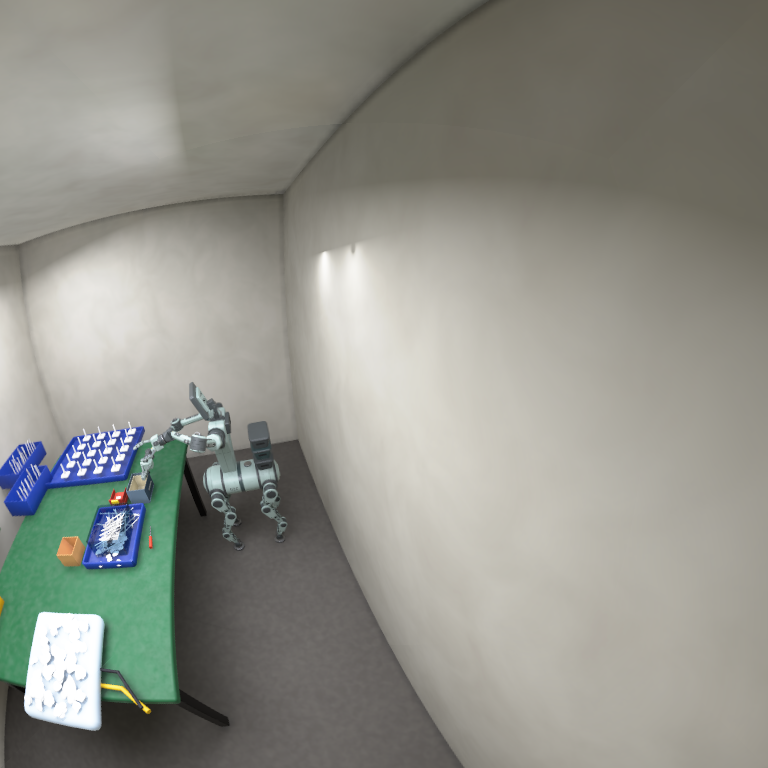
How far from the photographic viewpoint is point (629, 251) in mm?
298

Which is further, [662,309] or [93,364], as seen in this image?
[93,364]

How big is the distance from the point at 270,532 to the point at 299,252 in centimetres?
218.4

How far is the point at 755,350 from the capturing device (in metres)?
0.175

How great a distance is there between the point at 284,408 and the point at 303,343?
1.360m

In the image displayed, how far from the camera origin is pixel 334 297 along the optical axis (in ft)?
4.814

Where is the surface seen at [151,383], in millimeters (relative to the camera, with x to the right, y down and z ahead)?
(-2363, -5, 2815)

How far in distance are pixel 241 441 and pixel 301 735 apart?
2.981 metres

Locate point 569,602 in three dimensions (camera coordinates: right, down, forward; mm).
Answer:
(323, 380, 429)

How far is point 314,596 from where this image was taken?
1.922 m

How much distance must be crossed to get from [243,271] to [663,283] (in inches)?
125.86

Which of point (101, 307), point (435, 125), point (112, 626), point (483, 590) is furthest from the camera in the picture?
point (101, 307)

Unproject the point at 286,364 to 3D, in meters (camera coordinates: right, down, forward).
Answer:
(-1.018, -0.204, 3.372)

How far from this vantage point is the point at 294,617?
1.749 meters

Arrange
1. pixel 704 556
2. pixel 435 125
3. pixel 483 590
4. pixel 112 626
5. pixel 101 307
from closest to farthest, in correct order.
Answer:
pixel 704 556 → pixel 435 125 → pixel 483 590 → pixel 112 626 → pixel 101 307

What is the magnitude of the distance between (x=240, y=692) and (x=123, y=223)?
3726mm

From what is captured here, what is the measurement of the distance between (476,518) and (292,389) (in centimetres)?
307.3

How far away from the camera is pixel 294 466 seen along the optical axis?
328.2 centimetres

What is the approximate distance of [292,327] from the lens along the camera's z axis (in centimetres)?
287.1

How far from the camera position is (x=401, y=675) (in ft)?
4.612

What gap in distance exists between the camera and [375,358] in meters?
1.106

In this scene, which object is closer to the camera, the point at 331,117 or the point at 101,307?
the point at 331,117

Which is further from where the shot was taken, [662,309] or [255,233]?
[255,233]
